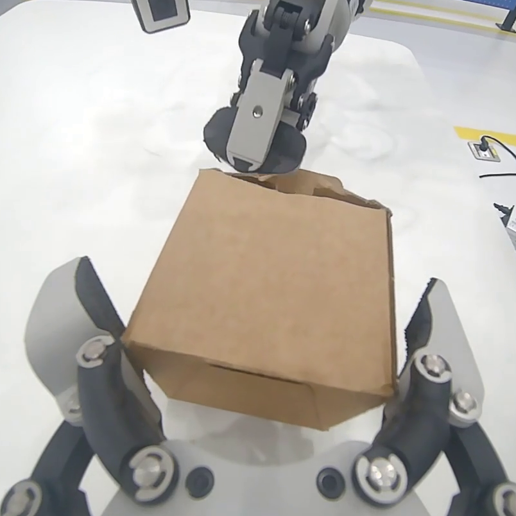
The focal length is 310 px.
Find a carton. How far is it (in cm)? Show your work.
Position in the image: (275, 295)
Opposite edges: (154, 266), (394, 318)
Span in pixels = sqrt((394 - 154)^2 + (318 - 266)^2) = 246 px
Physical span: about 8.1 cm
Depth = focal length * physical span / span in pixels = 310 * 8.1 / 246 = 10.2 cm
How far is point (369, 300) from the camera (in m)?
0.102
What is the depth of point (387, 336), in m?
0.095
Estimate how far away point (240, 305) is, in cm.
9.6
